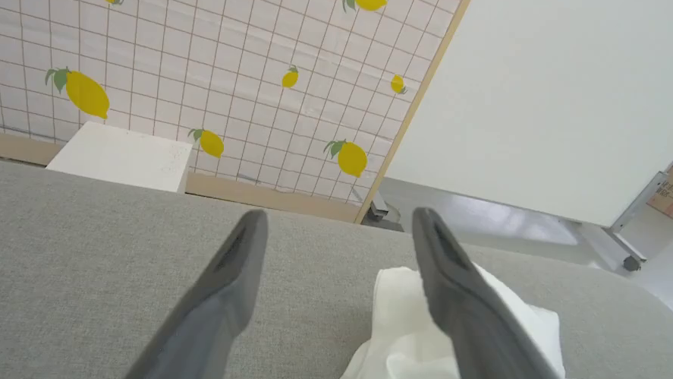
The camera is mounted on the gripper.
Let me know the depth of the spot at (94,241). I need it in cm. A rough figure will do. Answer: 28cm
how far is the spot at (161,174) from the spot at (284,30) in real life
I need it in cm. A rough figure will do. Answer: 37cm
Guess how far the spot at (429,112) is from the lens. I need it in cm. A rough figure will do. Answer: 109cm
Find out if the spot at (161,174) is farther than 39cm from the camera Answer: Yep
